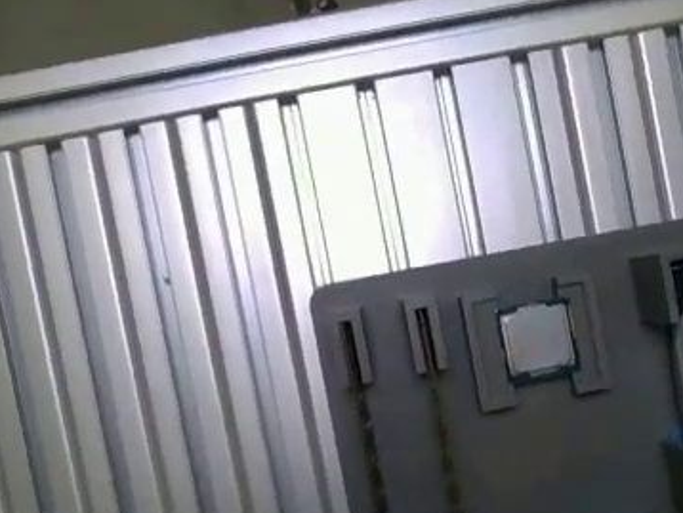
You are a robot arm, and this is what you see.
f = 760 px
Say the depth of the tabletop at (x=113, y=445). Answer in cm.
37.8 cm
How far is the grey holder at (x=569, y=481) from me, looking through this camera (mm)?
360 mm
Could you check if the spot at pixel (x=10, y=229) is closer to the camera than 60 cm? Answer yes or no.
Yes
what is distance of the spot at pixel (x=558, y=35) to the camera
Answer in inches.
15.2 in
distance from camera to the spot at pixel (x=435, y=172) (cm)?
38.2 cm
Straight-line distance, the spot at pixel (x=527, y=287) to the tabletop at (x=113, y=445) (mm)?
222 mm
